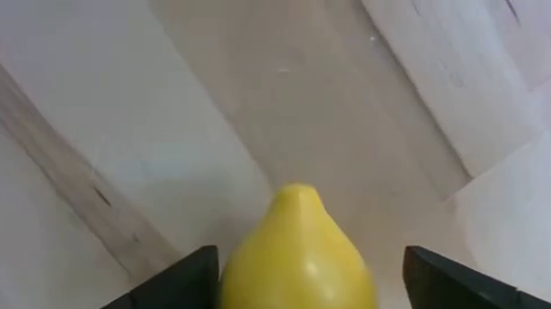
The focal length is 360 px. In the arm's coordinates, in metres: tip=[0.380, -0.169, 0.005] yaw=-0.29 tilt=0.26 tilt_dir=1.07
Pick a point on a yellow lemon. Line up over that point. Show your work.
Yellow lemon: at (298, 307)
Going straight down, the gripper lands at: (321, 260)
Error right in the picture ~ -0.008 m
Error up in the picture ~ -0.004 m
Picture right, in the arm's axes = (cos(yaw), sin(yaw)) = (cos(-0.29), sin(-0.29)) = (0.958, -0.286)
Picture up, in the arm's axes = (-sin(yaw), cos(yaw)) = (0.286, 0.958)
Move = error right * picture right + error up * picture up = -0.008 * (0.958, -0.286) + (-0.004) * (0.286, 0.958) = (-0.009, -0.002) m
Target = tip + move = (0.380, -0.169) + (-0.009, -0.002) = (0.371, -0.171) m
Length of the move = sqrt((-0.009)**2 + (-0.002)**2) = 0.009 m
Lined up before the move (within 0.02 m)? 0.009 < 0.02, so yes
